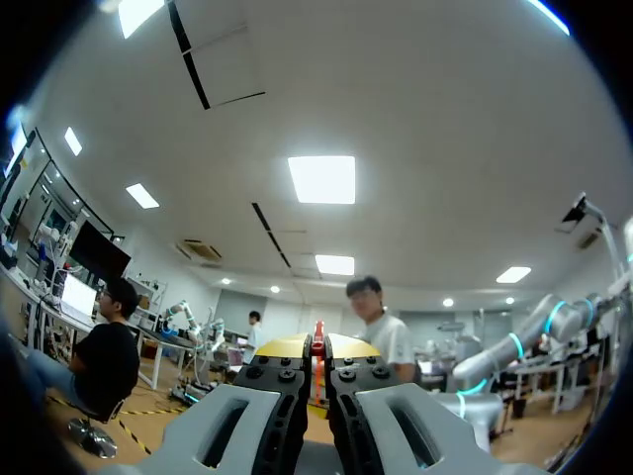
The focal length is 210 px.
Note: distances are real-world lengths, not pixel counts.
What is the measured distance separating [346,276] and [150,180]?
3.646 m

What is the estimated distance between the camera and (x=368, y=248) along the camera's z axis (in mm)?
2893

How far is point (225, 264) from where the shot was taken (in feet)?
13.804

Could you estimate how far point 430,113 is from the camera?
1147 millimetres

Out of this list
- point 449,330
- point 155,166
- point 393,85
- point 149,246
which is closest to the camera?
point 393,85

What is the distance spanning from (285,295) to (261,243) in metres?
2.128

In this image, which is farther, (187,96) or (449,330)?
(449,330)

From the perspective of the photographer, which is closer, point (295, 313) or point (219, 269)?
point (219, 269)

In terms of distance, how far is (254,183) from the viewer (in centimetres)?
209.5

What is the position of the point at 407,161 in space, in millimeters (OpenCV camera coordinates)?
(742, -705, 1585)

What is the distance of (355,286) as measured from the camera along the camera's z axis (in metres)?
1.158

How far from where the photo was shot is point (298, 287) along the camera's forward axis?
4390 millimetres

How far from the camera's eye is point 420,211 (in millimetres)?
2075

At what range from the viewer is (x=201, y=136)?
1566 mm

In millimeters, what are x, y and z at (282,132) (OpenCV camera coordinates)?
(-317, -920, 1525)

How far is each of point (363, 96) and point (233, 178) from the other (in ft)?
5.078

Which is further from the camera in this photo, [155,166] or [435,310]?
[435,310]

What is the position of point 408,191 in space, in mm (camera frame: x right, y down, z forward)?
(857, -515, 1875)

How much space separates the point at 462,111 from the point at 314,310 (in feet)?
16.146

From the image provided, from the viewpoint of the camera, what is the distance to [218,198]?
2.362m

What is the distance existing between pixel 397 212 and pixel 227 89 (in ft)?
6.641

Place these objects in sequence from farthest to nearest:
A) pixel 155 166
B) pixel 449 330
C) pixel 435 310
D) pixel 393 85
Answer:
pixel 435 310 → pixel 449 330 → pixel 155 166 → pixel 393 85

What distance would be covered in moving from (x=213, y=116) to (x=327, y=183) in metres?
1.247
